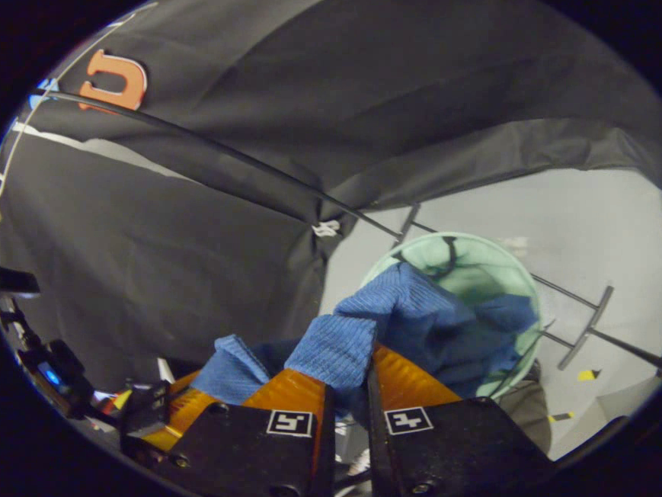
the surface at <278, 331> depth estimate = 43.4 inches
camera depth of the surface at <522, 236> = 19.6 inches
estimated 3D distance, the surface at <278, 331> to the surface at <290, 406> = 44.1 inches
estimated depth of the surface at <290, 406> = 3.1 inches
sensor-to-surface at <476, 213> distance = 24.0 inches
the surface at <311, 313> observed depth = 41.2 inches
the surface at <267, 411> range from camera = 2.7 inches
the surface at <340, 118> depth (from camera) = 20.4 inches
